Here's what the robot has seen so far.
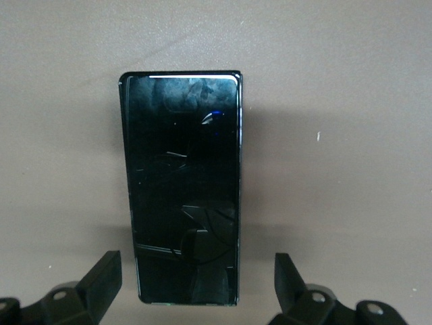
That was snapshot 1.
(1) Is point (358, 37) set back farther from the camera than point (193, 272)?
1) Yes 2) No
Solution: 2)
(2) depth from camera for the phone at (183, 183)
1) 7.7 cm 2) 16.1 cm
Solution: 2)
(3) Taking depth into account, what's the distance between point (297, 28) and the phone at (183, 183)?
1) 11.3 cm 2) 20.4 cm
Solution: 1)
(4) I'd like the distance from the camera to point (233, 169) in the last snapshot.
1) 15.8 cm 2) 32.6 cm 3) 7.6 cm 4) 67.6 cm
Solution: 1)
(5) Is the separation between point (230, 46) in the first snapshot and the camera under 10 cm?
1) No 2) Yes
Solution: 1)
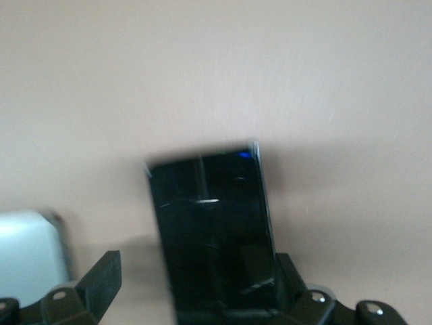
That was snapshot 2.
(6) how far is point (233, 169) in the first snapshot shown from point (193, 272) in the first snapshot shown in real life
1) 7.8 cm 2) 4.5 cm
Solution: 1)
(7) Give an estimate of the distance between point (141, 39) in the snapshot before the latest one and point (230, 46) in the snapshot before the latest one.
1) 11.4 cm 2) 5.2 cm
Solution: 2)
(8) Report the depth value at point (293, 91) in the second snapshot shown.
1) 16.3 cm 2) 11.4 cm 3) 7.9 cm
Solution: 1)
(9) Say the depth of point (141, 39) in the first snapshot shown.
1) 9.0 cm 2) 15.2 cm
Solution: 2)
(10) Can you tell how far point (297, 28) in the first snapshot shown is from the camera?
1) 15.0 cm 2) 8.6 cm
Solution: 1)
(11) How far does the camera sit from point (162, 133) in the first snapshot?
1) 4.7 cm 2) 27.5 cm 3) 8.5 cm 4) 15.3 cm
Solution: 4)
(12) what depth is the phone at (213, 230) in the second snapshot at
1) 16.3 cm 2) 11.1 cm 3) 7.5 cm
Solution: 1)
